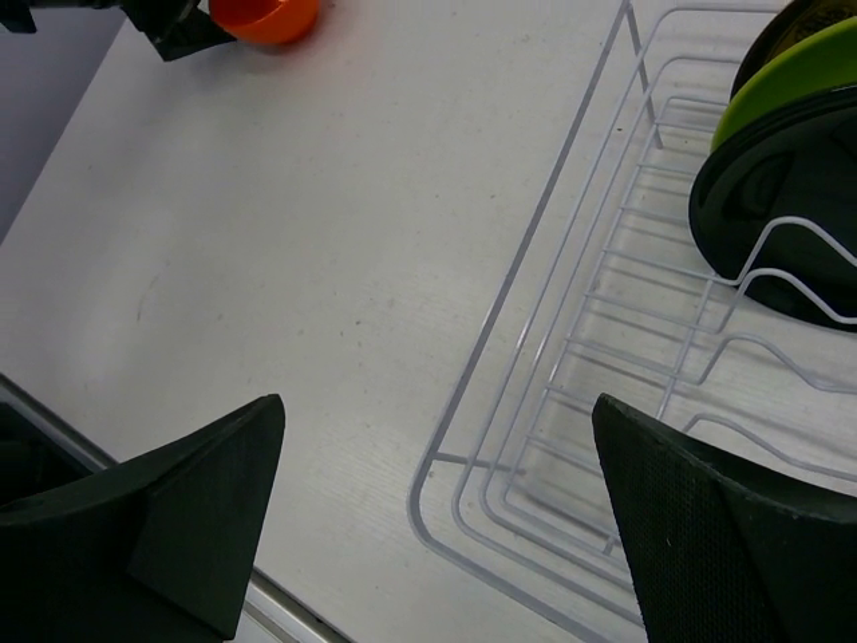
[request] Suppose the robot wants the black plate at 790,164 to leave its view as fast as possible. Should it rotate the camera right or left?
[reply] left
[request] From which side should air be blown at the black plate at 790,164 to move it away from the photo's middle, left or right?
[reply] left
